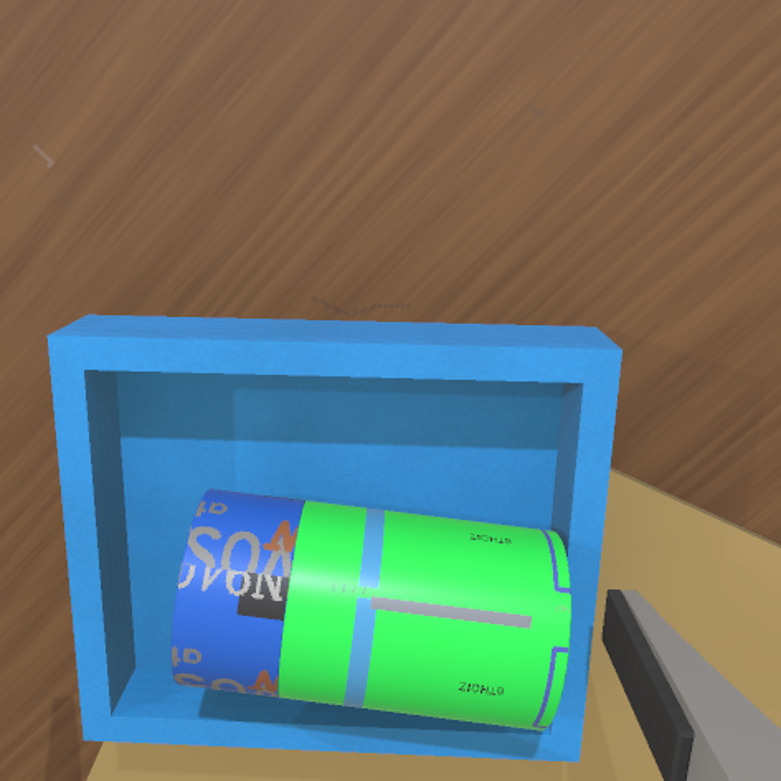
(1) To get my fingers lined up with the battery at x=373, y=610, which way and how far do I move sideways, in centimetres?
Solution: Right: 1.3 centimetres
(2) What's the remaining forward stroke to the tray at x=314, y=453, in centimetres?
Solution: 3.0 centimetres
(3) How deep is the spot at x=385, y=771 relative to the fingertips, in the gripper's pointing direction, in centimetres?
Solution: 2.5 centimetres
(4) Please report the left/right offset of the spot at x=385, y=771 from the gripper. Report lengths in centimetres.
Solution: Right: 1.6 centimetres
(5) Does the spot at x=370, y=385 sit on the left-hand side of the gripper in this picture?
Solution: No
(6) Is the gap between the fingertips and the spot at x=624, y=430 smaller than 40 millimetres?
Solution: No
